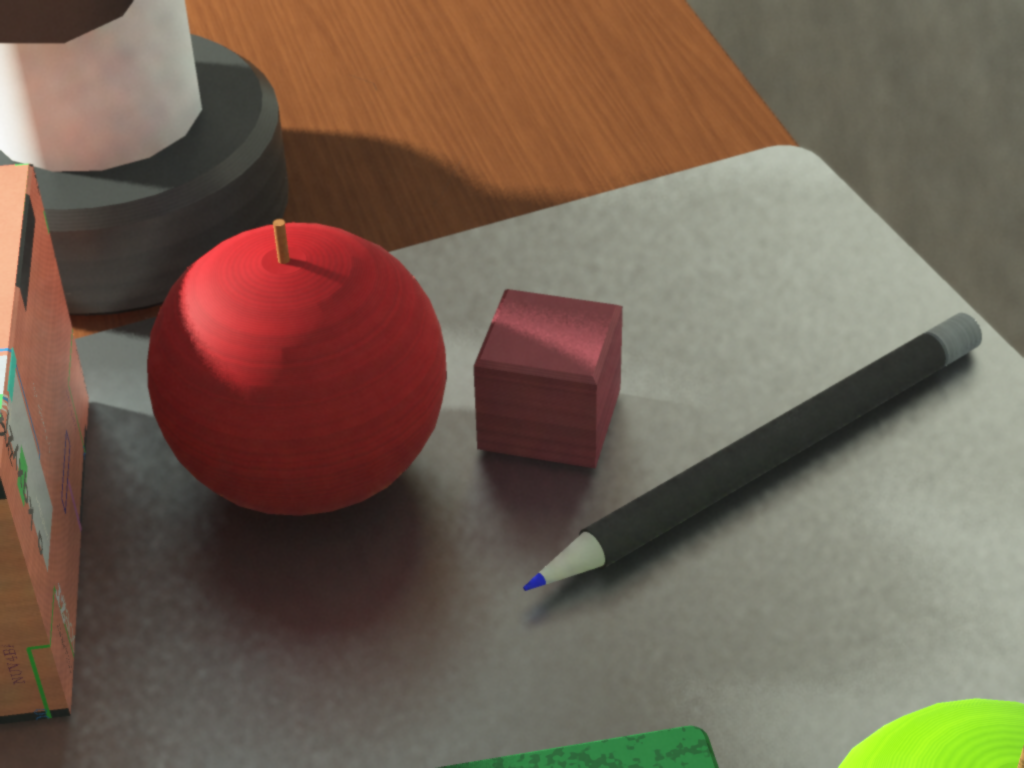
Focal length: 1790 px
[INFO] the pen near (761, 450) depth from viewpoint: 42.0 cm
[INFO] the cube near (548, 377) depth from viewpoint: 41.2 cm
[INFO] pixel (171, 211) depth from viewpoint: 46.1 cm
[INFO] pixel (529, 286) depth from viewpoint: 48.2 cm
